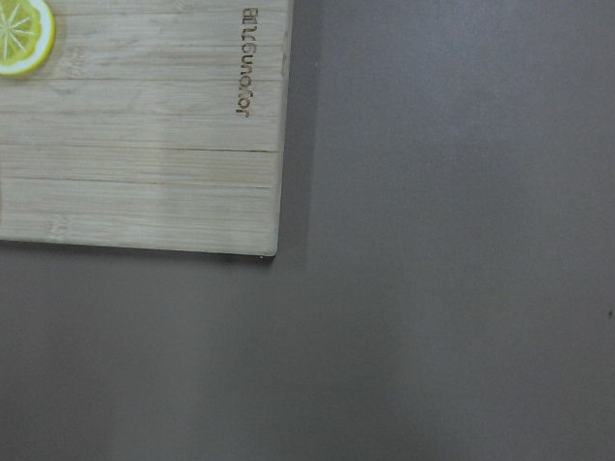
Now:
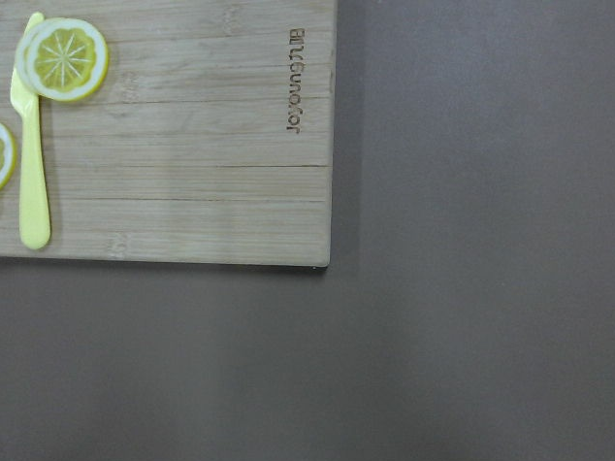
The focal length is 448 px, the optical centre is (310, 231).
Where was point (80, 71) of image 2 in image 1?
[24, 44]
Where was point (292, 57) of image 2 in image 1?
[244, 37]
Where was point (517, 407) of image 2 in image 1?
[461, 406]
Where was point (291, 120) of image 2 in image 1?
[241, 103]
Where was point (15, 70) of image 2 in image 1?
out of view
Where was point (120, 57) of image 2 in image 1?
[68, 31]
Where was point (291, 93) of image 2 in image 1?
[242, 75]
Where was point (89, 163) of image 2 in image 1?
[31, 141]
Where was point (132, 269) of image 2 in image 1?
[74, 253]
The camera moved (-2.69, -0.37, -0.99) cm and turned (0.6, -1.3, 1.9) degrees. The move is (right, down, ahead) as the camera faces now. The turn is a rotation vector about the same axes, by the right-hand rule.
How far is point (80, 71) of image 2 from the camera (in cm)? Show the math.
Match in image 1: (24, 44)
Lens distortion: small
With the camera's turn undone = (24, 44) rotated by (-0.6, 1.3, -1.9) degrees = (33, 61)
Shift in x = 33 − 80 = -47 px
Pixels from centre = 33 − 310 = -277 px
Depth = (focal length × move right − pixels from centre × move ahead) / shift = (448 × (-2.69) − (-277) × (-0.99)) / (-47) = (-1205.12 − 274.23) / (-47) = -1479.35 / (-47) = 31.5 cm
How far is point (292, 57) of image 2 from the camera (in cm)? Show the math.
Match in image 1: (244, 37)
Lens distortion: small
With the camera's turn undone = (244, 37) rotated by (-0.6, 1.3, -1.9) degrees = (248, 45)
Shift in x = 248 − 292 = -44 px
Pixels from centre = 248 − 310 = -62 px
Depth = (focal length × move right − pixels from centre × move ahead) / shift = (448 × (-2.69) − (-62) × (-0.99)) / (-44) = (-1205.12 − 61.38) / (-44) = -1266.5 / (-44) = 28.8 cm
